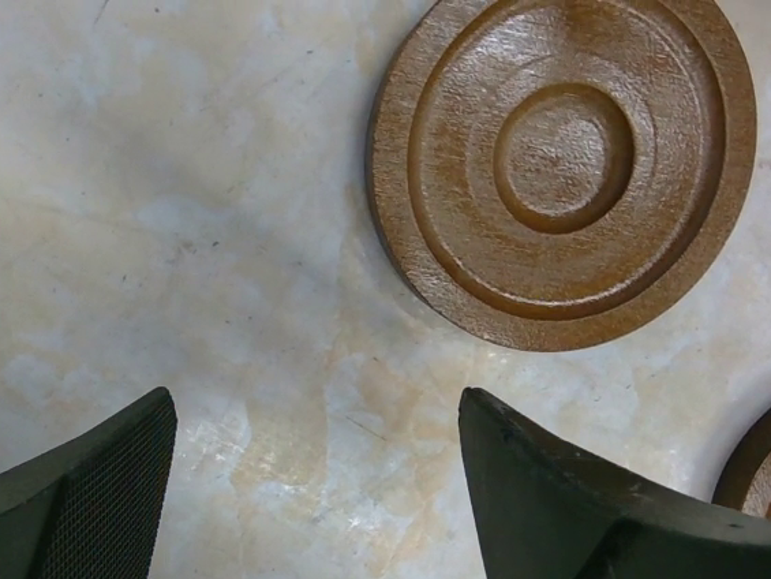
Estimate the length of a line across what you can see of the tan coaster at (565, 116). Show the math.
Actual size ~ 11.0 cm
Opposite edges: (369, 175), (749, 175)
Size in the image = 749 - 369 = 380 px
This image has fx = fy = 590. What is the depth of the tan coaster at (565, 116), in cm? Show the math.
Distance = focal length * actual size / size in the image = 590 * 11.0 / 380 = 17.1 cm
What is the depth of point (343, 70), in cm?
16.5
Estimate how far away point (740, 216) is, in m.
0.18
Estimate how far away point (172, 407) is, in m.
0.14
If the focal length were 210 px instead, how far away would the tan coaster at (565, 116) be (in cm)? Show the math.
Distance = focal length * actual size / size in the image = 210 * 11.0 / 380 = 6.1 cm
